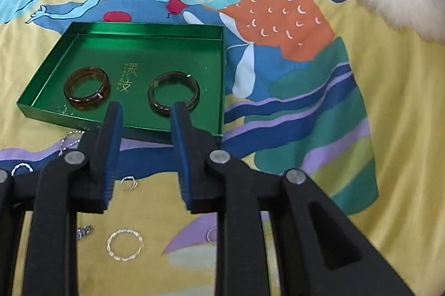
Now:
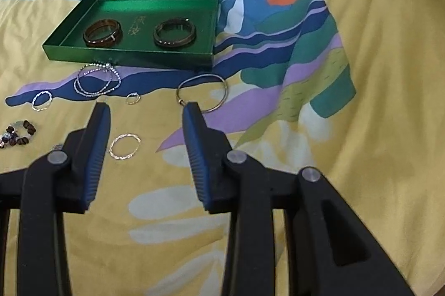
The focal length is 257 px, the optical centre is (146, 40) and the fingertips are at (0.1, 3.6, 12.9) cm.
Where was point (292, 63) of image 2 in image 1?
[314, 147]
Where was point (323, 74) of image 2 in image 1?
[347, 167]
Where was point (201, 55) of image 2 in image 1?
[209, 132]
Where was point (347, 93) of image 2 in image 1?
[370, 194]
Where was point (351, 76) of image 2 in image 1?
[376, 175]
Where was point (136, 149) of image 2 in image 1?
[138, 250]
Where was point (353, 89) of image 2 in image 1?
[376, 191]
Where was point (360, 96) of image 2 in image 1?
[382, 205]
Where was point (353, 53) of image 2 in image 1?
[382, 148]
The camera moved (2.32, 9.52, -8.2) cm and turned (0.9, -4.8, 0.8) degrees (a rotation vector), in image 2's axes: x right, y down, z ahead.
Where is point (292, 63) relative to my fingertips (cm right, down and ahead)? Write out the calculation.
Match in image 1: (314, 147)
Lens distortion: too large to triangulate
Depth ~ 29.4 cm
Right of the camera ~ 19.0 cm
Down from the camera ~ 3.0 cm
Offset = (right, down, depth) - fingertips = (19.0, 3.0, 29.4) - (0.1, 3.6, 12.9) = (18.9, -0.6, 16.5) cm
Between the fingers? no
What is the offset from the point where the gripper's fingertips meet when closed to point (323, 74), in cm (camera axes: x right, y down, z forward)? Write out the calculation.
Match in image 1: (347, 167)
Lens distortion: too large to triangulate
Depth ~ 24.5 cm
Right of the camera ~ 20.5 cm
Down from the camera ~ 3.9 cm
Offset = (right, down, depth) - fingertips = (20.5, 3.9, 24.5) - (0.1, 3.6, 12.9) = (20.4, 0.3, 11.6) cm
Between the fingers? no
